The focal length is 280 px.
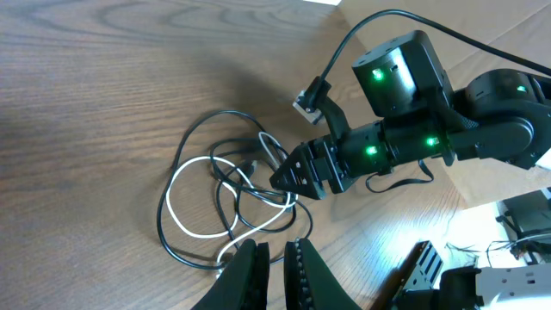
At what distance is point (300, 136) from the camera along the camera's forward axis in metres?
0.572

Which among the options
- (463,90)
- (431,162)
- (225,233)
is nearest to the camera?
(463,90)

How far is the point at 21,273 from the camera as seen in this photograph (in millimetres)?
261

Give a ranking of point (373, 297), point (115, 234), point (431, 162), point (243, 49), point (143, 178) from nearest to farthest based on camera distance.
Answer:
point (115, 234)
point (143, 178)
point (373, 297)
point (243, 49)
point (431, 162)

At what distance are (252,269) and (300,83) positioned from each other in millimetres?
610

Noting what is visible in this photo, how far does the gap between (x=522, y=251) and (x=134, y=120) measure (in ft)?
14.139

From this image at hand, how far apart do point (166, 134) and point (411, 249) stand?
22.17 inches

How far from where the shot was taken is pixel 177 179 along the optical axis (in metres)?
0.387

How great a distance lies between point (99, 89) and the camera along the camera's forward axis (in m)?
0.378

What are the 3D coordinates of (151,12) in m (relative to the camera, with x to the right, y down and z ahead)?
(-0.222, -0.252, 0.490)

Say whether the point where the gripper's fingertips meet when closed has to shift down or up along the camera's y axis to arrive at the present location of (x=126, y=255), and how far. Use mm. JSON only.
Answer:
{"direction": "down", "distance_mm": 80}

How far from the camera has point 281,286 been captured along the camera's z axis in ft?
1.337

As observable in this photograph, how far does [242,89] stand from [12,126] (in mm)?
335

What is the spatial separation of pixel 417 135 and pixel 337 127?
0.092 m

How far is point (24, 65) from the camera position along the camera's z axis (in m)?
0.339

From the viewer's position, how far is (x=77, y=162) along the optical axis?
0.326 m

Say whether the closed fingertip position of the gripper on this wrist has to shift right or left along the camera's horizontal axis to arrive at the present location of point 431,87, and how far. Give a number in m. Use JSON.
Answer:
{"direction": "right", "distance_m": 0.140}

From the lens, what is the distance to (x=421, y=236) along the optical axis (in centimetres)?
66.8

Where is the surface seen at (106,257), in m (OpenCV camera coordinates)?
(-0.187, 0.111, 0.303)

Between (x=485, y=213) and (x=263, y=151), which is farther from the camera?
(x=485, y=213)

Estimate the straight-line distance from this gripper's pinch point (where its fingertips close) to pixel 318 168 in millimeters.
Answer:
230

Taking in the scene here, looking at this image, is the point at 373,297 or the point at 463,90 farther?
the point at 373,297

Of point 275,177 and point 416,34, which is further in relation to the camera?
point 275,177

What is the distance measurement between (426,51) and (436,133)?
7.8 cm

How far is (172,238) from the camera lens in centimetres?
35.1

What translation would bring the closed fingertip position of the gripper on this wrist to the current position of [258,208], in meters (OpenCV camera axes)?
(-0.029, 0.051, 0.347)

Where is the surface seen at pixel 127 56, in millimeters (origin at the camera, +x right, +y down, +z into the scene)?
(-229, -151, 425)
